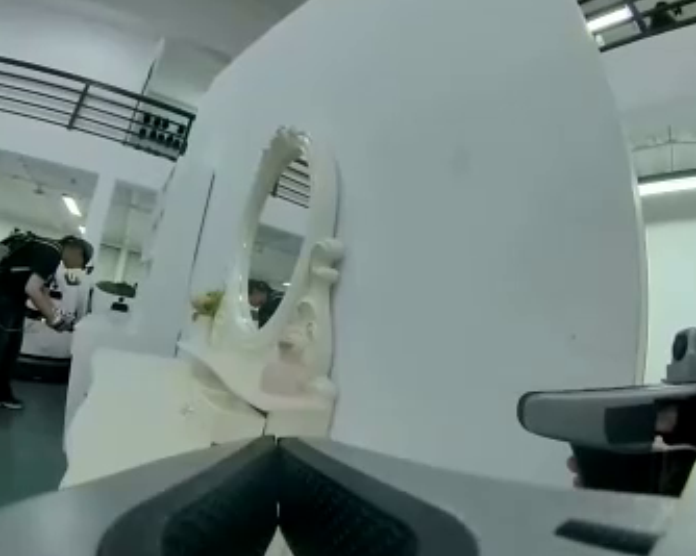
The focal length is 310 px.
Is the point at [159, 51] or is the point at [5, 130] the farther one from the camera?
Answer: The point at [159, 51].
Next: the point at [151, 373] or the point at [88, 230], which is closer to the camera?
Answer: The point at [151, 373].
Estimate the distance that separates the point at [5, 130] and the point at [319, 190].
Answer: About 431cm.
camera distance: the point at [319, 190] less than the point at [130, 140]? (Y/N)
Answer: Y.
